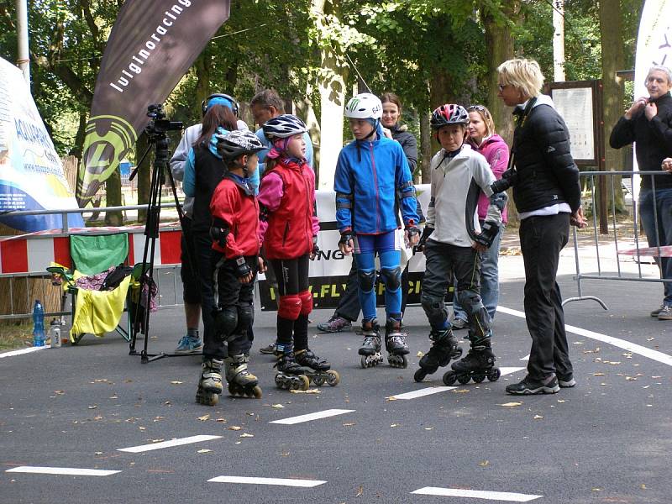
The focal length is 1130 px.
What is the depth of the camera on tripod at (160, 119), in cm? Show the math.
Endpoints: (146, 127), (183, 127)
Actual size ≈ 29.0 cm
Size in pixels = 183 − 146 = 37 px
Depth = focal length × actual size / size in pixels = 1130 × 29.0 / 37 = 885.7 cm
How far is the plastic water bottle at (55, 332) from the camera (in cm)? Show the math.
Endpoints: (55, 317), (55, 348)
Actual size ≈ 27.9 cm
Size in pixels = 348 − 317 = 31 px
Depth = focal length × actual size / size in pixels = 1130 × 27.9 / 31 = 1017.0 cm
